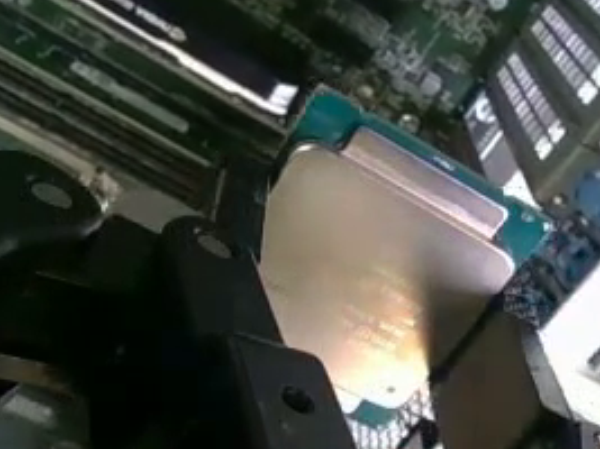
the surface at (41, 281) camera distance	100 mm
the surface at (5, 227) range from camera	96 mm
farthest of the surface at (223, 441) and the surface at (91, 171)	the surface at (91, 171)
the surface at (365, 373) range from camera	153 mm
